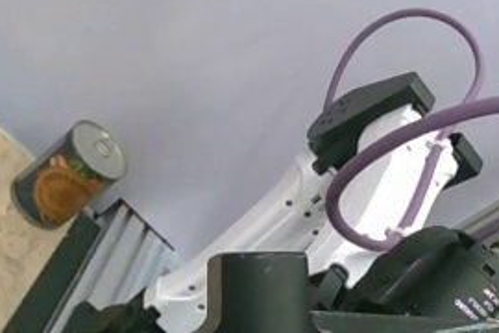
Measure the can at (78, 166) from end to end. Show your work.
Real size ≈ 13.0 cm
Edge pixels: (22, 214), (114, 137)
Apparent size = √((114 − 22)² + (214 − 137)²) = 120 px
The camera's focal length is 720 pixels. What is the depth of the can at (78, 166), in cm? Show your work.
Depth = focal length × real size ÷ apparent size = 720 × 13.0 ÷ 120 = 78.0 cm
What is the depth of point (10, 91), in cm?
85.6
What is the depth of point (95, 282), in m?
0.817
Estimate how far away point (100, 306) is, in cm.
80.1
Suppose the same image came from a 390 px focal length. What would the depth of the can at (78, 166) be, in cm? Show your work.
Depth = focal length × real size ÷ apparent size = 390 × 13.0 ÷ 120 = 42.2 cm
